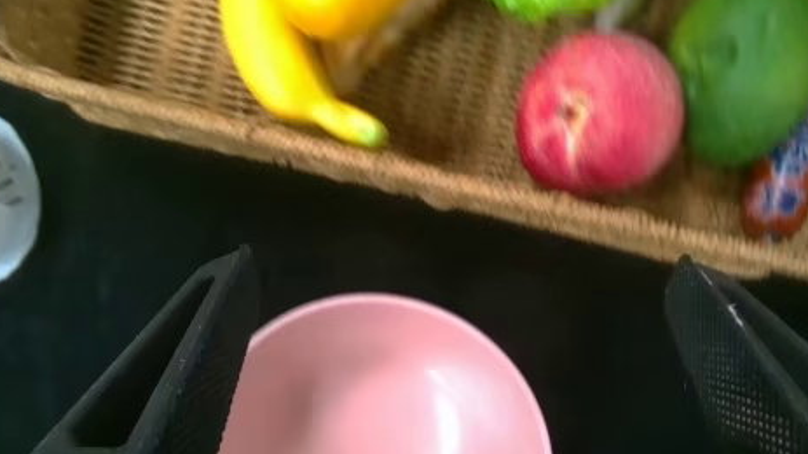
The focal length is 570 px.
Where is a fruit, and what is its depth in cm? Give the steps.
Pixel: (601, 116)
Edges: (519, 115), (683, 115)
Size in the image = 683 - 519 = 164 px
Real size ≈ 6.6 cm
Depth = focal length * real size / size in the image = 570 * 6.6 / 164 = 22.9 cm
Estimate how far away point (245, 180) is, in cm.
29.9
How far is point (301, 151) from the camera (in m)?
0.232
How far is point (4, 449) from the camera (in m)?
0.308
